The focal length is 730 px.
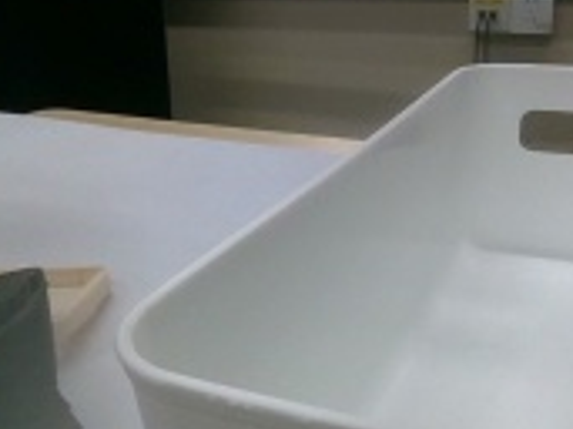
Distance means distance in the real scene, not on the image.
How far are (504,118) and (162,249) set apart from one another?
7.67 inches

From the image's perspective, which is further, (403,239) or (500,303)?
(500,303)

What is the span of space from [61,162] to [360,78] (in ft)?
3.968

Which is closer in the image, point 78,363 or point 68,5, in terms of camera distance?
point 78,363

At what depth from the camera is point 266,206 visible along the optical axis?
0.458m

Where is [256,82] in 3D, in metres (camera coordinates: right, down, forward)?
(-0.071, -0.328, 1.839)

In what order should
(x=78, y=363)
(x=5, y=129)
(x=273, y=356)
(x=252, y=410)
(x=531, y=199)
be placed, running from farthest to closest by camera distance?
(x=5, y=129)
(x=531, y=199)
(x=78, y=363)
(x=273, y=356)
(x=252, y=410)

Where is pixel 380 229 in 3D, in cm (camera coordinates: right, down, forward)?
(3.4, 0.6, 25.8)

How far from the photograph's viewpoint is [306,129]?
1818 mm

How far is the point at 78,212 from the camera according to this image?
0.467m

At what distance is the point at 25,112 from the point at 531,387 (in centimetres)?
169.9

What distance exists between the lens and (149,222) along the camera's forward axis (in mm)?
443

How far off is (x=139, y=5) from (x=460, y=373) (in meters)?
1.355

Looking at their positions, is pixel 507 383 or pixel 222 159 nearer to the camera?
pixel 507 383

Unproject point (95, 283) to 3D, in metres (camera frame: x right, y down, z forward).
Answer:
(-0.090, 0.033, 0.355)

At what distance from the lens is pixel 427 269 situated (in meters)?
0.323

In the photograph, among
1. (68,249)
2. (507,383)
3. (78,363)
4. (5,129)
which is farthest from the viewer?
(5,129)

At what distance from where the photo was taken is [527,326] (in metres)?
0.307

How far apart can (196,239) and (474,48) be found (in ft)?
4.138

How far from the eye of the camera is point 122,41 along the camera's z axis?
60.88 inches

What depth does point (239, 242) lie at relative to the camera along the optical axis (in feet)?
0.568

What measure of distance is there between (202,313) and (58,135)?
1.700ft

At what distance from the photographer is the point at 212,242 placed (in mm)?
409
